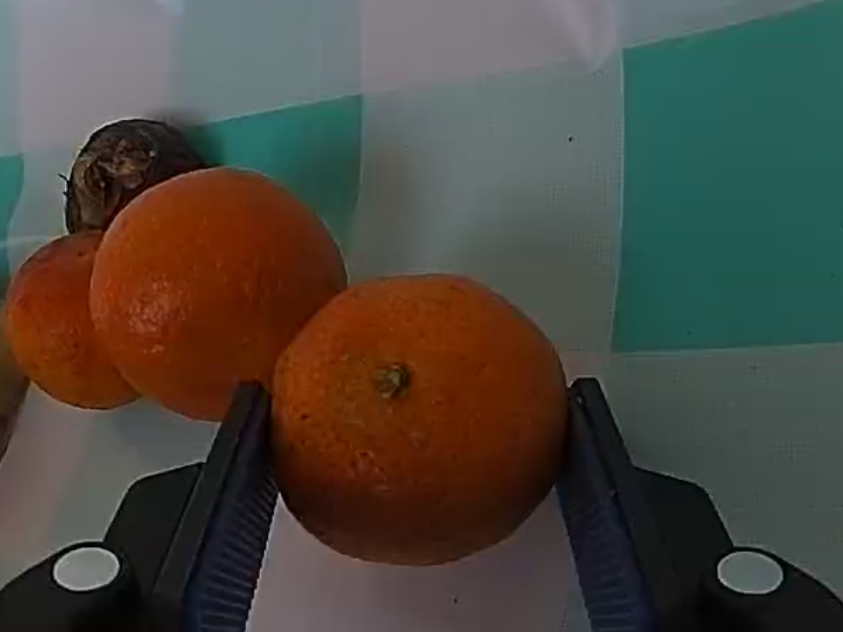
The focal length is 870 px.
Does the orange at (421, 401) need to move down or up in the image so that it reaches the dark brown fruit at (139, 153)?
=> up
Is the orange at (421, 401) under 8.3 cm wide? Return a boolean.
=> true
The orange at (421, 401) stays where it is. Does the dark brown fruit at (139, 153) need to be moved left or right to reach it?
=> right
which direction in depth does the orange at (421, 401) travel to get to the dark brown fruit at (139, 153): farther from the camera or closer to it?
=> farther
